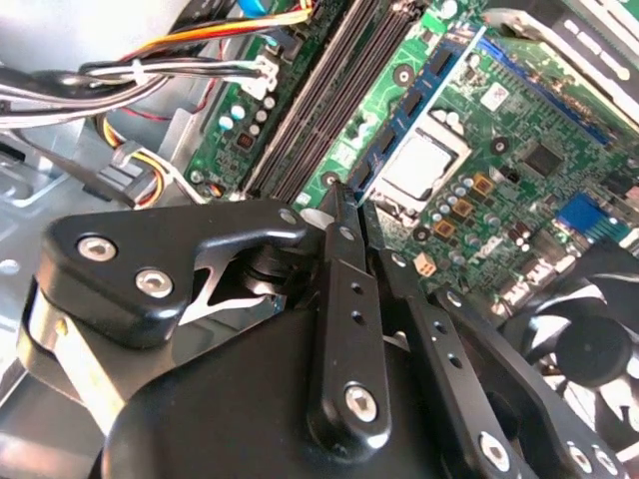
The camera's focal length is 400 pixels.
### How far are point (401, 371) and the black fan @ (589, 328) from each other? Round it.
0.17m

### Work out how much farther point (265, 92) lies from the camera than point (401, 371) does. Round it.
0.12m

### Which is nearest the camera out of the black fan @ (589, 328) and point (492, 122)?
the black fan @ (589, 328)

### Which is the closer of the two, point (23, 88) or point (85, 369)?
point (85, 369)

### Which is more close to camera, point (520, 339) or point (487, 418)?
point (487, 418)

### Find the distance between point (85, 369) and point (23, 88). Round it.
0.13m

